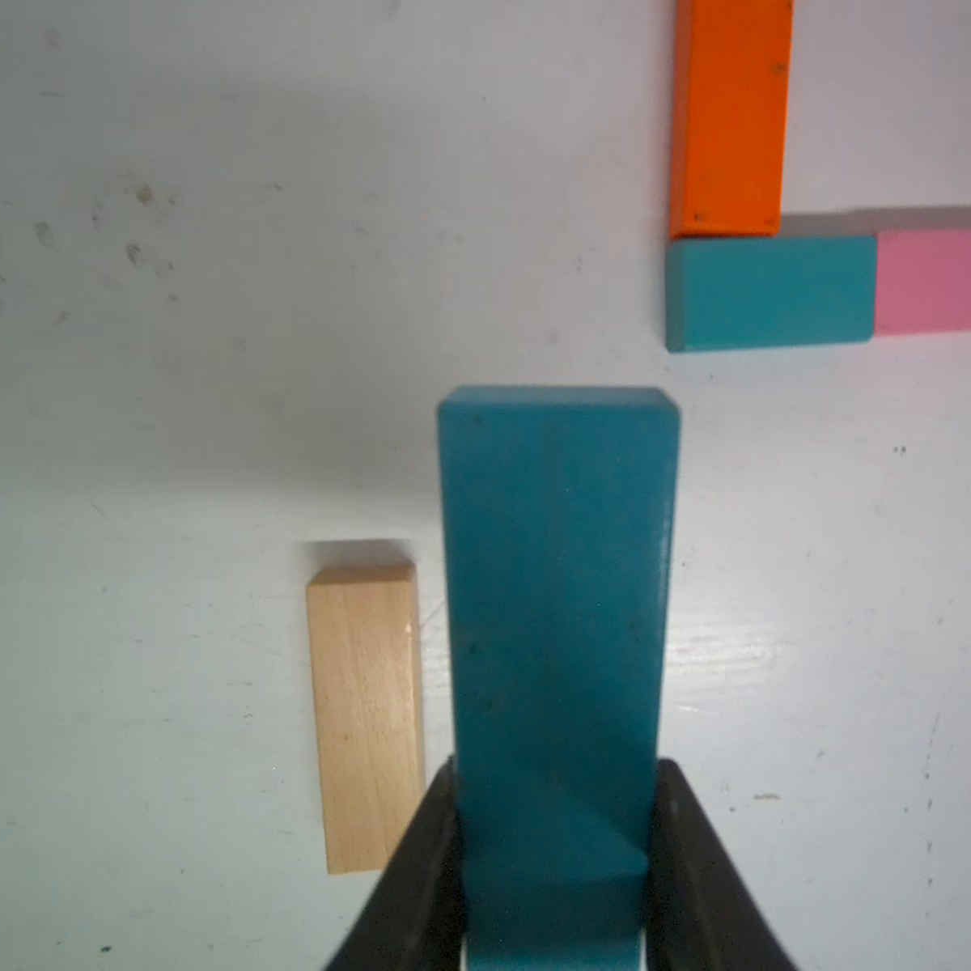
est. length of the teal block at 761,291:
6.2 cm
3D distance between the teal block at 761,291 and the plain wood block at 362,608:
14.3 cm
